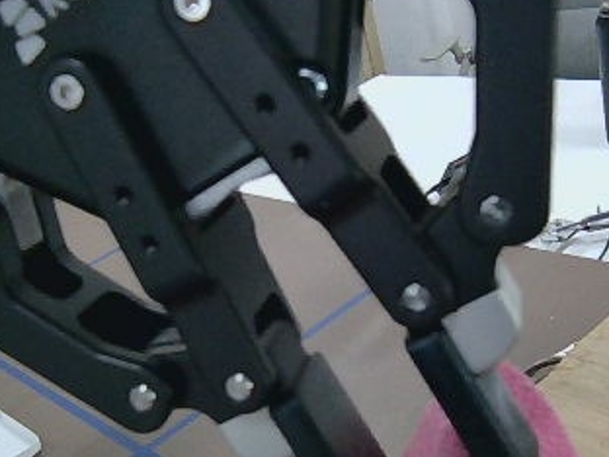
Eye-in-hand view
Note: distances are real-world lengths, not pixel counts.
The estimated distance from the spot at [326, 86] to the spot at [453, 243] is 4 cm.
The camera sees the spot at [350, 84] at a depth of 16 cm.
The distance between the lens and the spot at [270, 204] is 115 cm.
